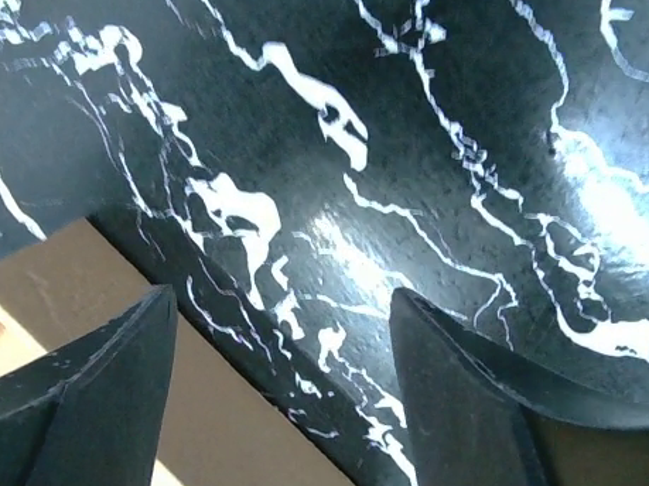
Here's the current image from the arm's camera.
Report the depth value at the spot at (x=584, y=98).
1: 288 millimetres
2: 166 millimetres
2
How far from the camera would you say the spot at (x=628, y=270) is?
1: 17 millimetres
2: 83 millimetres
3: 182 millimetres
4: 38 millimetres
3
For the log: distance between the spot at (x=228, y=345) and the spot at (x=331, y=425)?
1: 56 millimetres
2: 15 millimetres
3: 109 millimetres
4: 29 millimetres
1
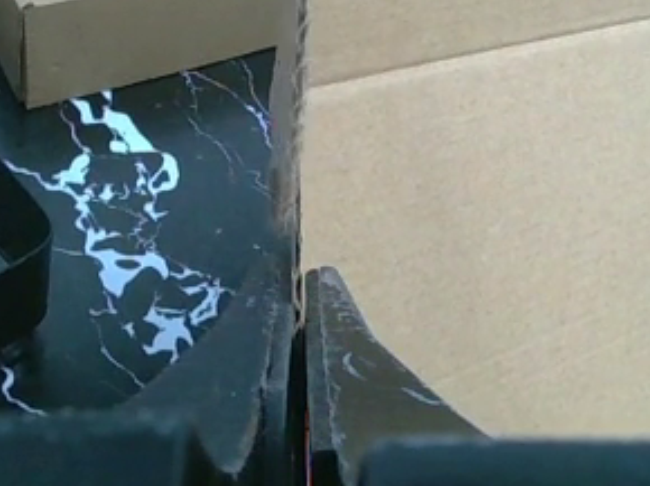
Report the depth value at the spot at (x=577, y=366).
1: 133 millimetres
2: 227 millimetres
2
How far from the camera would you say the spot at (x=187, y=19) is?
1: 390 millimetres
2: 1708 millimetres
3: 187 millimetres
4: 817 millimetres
1
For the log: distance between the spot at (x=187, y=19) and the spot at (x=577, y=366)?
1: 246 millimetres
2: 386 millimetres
1
